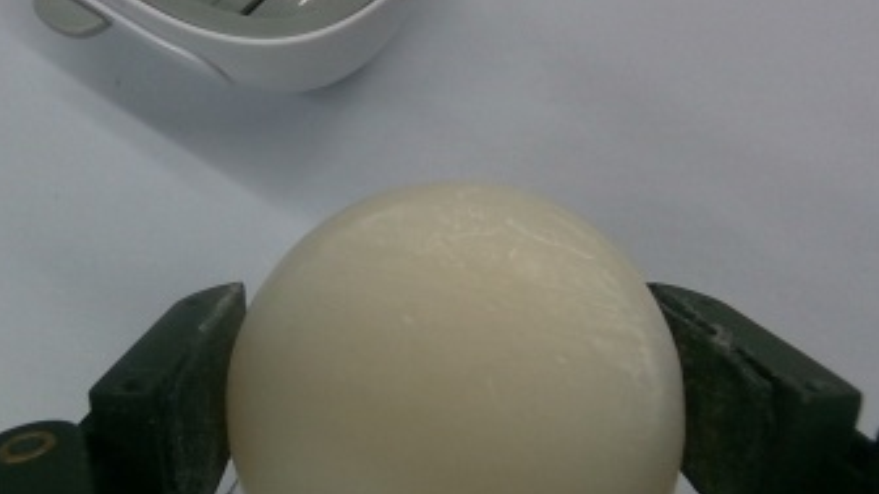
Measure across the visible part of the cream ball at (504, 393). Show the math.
Actual span ≈ 6.5 cm
Edge pixels: (228, 393), (681, 393)
Span in the image = 681 - 228 = 453 px
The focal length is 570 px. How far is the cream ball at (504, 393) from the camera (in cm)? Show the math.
Distance = focal length · actual span / span in the image = 570 · 6.5 / 453 = 8.2 cm
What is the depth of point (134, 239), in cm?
17.3
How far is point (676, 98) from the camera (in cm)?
16.6
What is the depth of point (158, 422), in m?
0.065
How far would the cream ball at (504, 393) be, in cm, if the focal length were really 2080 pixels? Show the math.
Distance = focal length · actual span / span in the image = 2080 · 6.5 / 453 = 29.8 cm
